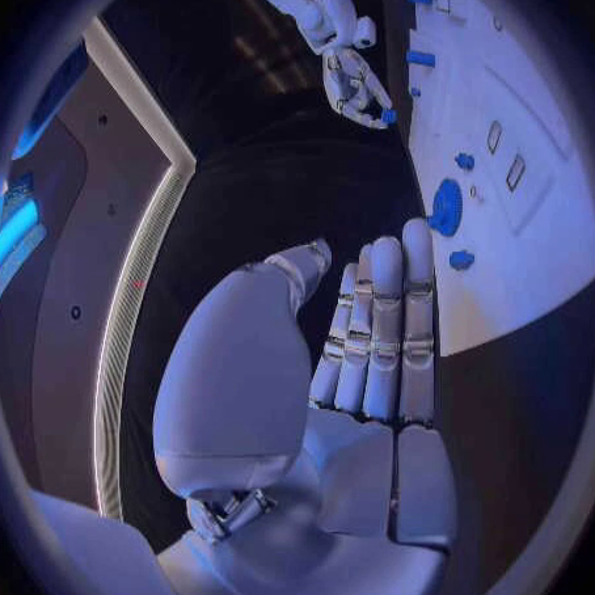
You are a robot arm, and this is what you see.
Is the surface at (199,160) more remote from the camera than the surface at (248,210)? Reply YES or NO.
Answer: YES
Distance from the surface at (184,185) to the surface at (173,257)? Roughly is fine. Say it as you would aloud.
Answer: Fifty-five centimetres
camera to the surface at (173,257) distance pls
Roughly is fine. Say it as you would aloud.
Answer: Ninety-one centimetres
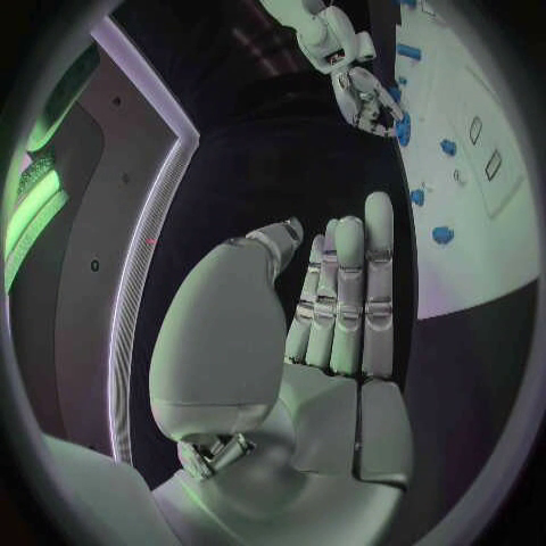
Distance from the surface at (154,250) to the surface at (145,282)? Roughly is fine. Say it as you would aloud.
Answer: Twenty-one centimetres
camera to the surface at (249,222) distance pls
Roughly is fine. Say it as you would aloud.
Answer: Sixty-nine centimetres
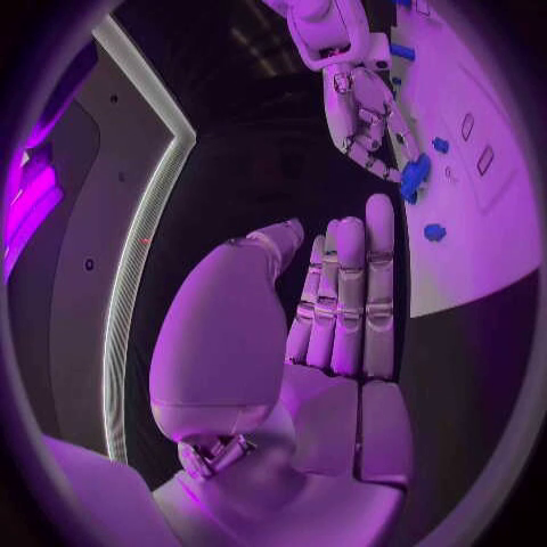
Distance from the surface at (199,133) to the surface at (169,180)? Roughly is fine. Say it as you would aloud.
Answer: Forty-six centimetres
camera to the surface at (401,374) distance pls
Roughly is fine. Say it as you would aloud.
Answer: Twenty centimetres
